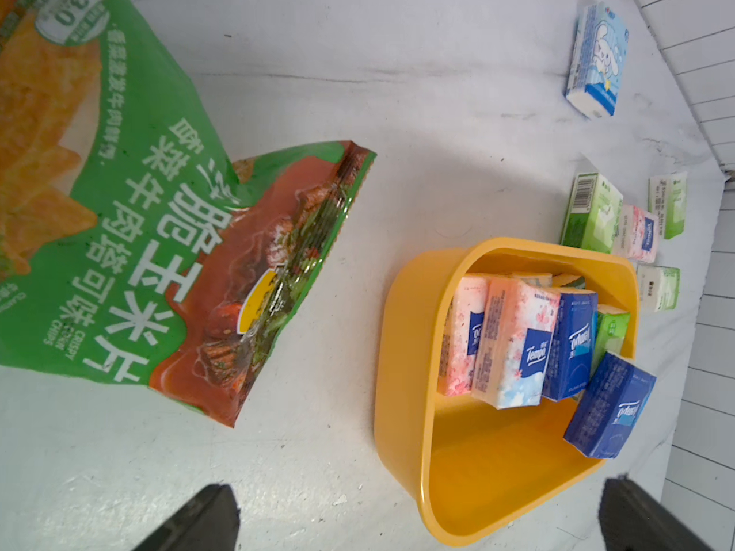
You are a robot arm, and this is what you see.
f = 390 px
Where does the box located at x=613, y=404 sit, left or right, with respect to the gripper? Right
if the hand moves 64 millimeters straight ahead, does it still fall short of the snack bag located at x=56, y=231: Nope
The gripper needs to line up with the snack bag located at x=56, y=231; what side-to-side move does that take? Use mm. 101 millimeters left
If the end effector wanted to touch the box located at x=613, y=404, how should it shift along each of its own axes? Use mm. 151 millimeters right, 119 millimeters down and 154 millimeters forward
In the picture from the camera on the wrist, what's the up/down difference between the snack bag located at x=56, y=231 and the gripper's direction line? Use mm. 49 millimeters up
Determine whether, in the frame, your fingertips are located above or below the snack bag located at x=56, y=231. Below
